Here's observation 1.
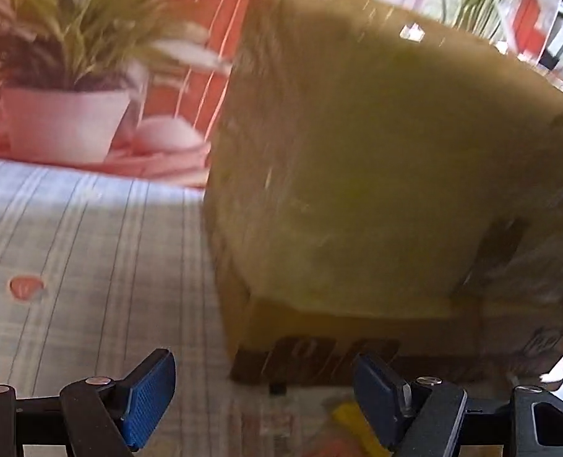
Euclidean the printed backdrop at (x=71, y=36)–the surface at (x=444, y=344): 0.411 m.
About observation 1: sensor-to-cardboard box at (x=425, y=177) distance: 0.185 m.
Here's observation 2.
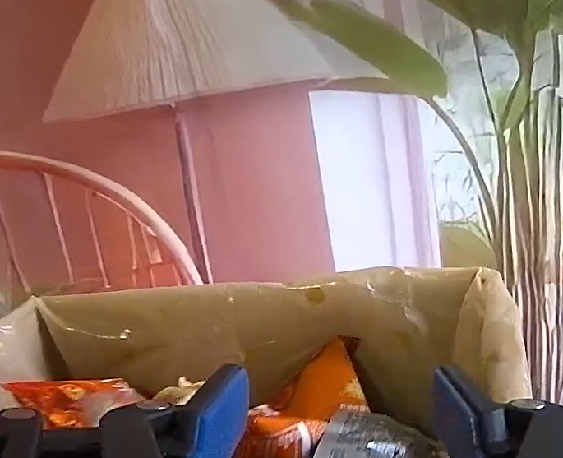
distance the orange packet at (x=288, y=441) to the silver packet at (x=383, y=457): 0.038 m.
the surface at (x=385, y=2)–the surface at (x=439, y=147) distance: 0.123 m.
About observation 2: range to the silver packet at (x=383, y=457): 0.215 m.
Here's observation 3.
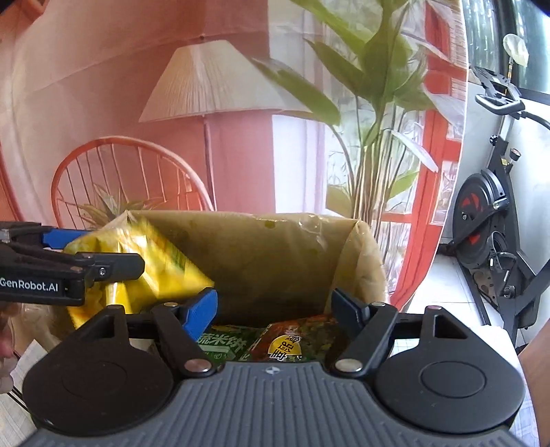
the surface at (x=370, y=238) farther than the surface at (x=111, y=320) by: 0.143 m.
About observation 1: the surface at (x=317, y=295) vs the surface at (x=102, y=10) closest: The surface at (x=317, y=295).
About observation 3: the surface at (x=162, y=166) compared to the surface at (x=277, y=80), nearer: The surface at (x=277, y=80).
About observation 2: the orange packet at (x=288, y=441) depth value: 0.230 m.
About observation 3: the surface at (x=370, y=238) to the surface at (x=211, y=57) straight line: 0.331 m.
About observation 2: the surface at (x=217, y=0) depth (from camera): 0.447 m.
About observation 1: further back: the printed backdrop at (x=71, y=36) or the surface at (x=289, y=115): The printed backdrop at (x=71, y=36).
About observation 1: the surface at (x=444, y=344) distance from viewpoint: 0.265 m.
